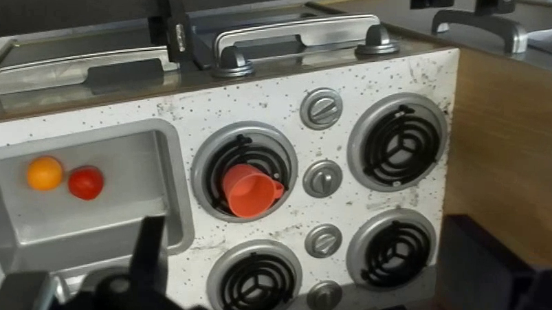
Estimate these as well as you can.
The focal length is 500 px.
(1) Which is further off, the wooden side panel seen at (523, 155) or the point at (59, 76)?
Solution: the point at (59, 76)
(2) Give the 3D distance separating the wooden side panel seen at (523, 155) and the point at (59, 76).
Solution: about 558mm
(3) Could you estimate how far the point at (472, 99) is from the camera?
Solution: about 619mm
